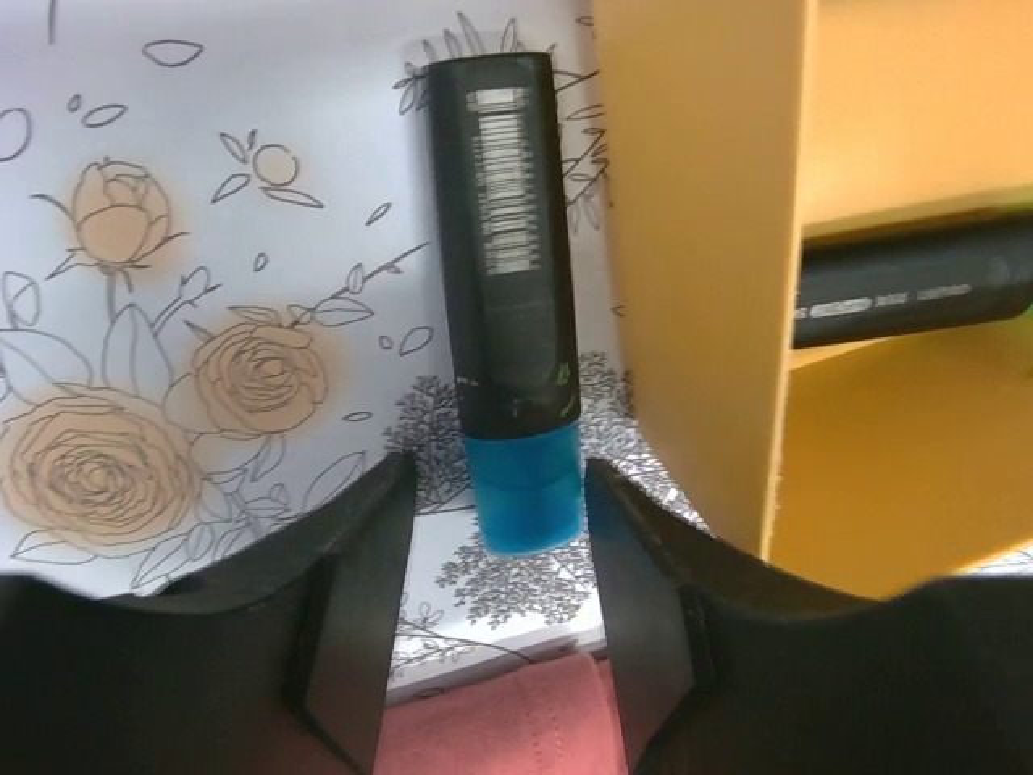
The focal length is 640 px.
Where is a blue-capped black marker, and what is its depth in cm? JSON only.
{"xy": [496, 157], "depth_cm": 11.4}
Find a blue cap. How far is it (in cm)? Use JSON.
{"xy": [528, 496], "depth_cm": 14.1}
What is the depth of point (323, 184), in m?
0.121
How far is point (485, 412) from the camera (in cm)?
13.3
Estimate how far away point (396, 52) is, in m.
0.114
